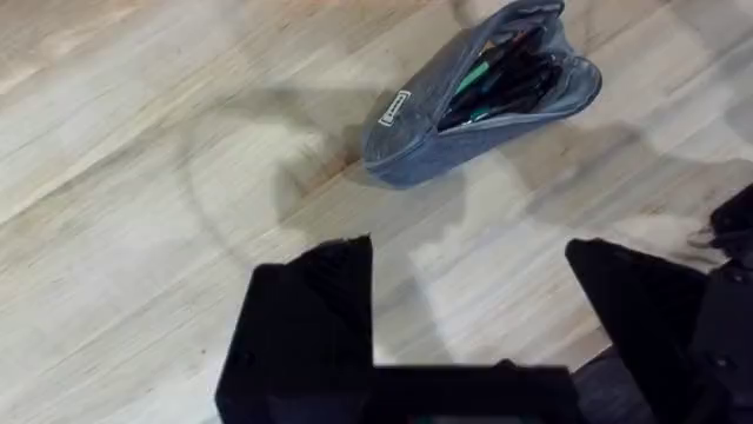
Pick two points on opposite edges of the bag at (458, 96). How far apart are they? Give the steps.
True size ≈ 22.3 cm
Edges: (362, 139), (571, 46)
Size in the image = √((571 - 362)² + (139 - 46)²) = 229 px
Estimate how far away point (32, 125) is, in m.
0.394
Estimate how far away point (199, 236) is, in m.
0.431
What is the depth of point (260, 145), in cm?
42.7
